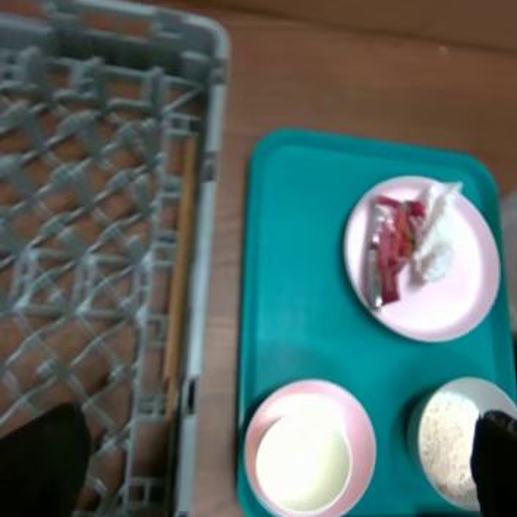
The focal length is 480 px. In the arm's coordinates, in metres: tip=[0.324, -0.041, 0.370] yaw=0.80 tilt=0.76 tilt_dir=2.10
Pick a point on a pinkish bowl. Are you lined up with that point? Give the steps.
Pinkish bowl: at (308, 396)
Where the gripper would land if it went straight down: (189, 399)
Error right in the picture ≈ 0.111 m
Error up in the picture ≈ 0.003 m
Picture right, in the arm's axes = (cos(yaw), sin(yaw)) = (cos(0.80), sin(0.80)) = (0.697, 0.717)
Picture up, in the arm's axes = (-sin(yaw), cos(yaw)) = (-0.717, 0.697)
Move = error right · picture right + error up · picture up = 0.111 · (0.697, 0.717) + 0.003 · (-0.717, 0.697) = (0.075, 0.082) m
Goal = tip + move = (0.324, -0.041) + (0.075, 0.082) = (0.399, 0.041) m
Distance to move = √(0.075² + 0.082²) = 0.111 m
Lined up (within 0.02 m)? 0.111 ≥ 0.02, so no
